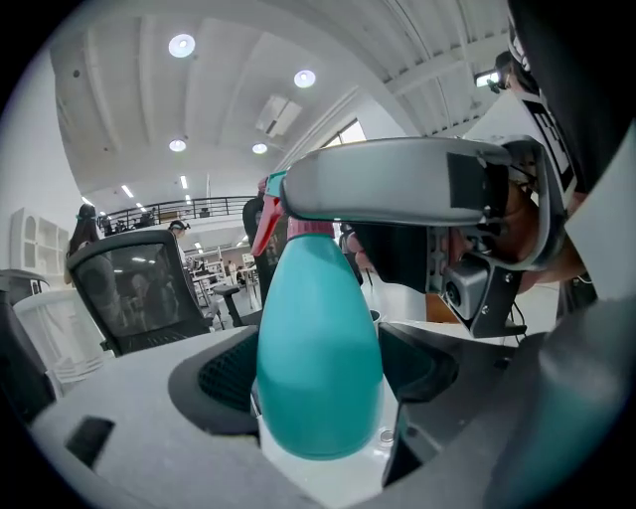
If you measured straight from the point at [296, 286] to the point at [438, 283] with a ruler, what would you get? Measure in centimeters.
10.5 cm.
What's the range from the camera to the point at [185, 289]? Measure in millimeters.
398 mm.
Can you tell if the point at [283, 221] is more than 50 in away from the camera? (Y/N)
N.
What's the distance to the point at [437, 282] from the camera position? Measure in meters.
0.095 m.
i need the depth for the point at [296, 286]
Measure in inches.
3.5 in.
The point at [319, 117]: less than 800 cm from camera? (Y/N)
Y.
